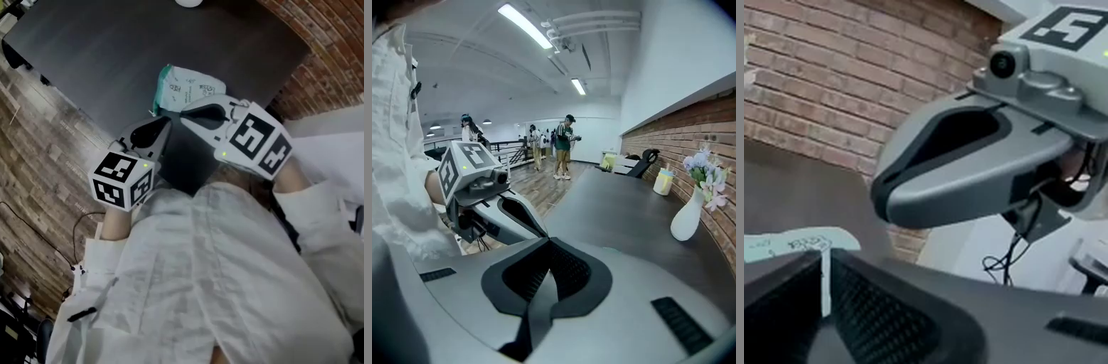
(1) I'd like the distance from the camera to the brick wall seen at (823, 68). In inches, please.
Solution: Approximately 26.0 inches.
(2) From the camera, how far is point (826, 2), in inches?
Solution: The depth is 23.5 inches.
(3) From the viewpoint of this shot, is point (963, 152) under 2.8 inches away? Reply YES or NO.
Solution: NO
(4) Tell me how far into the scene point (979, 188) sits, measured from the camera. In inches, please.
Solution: 4.8 inches from the camera.
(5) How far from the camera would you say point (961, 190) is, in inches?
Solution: 4.7 inches, roughly.
